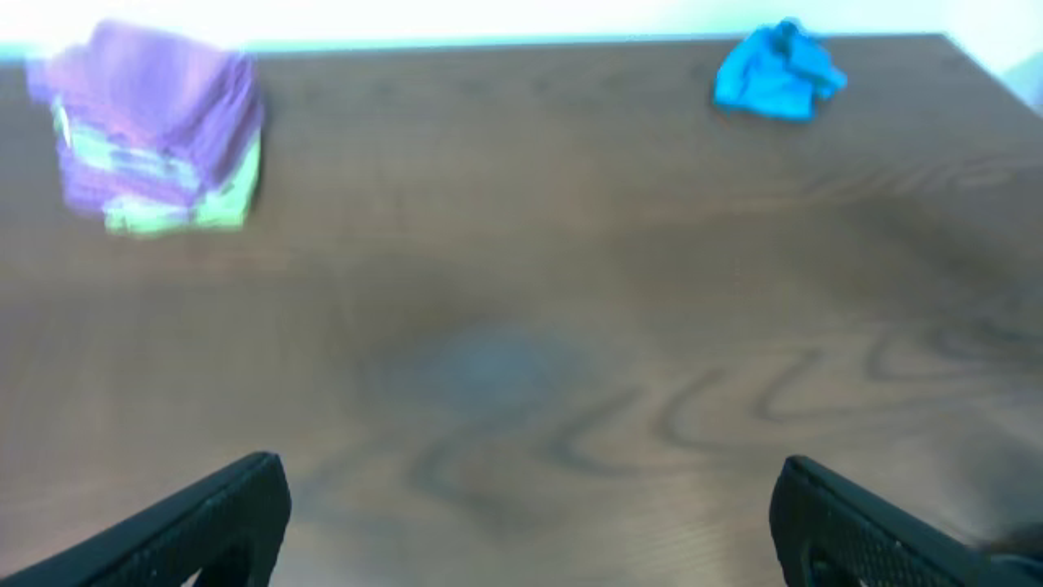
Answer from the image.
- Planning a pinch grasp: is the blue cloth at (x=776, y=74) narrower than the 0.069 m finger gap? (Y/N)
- N
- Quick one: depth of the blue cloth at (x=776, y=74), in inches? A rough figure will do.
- About 28 in
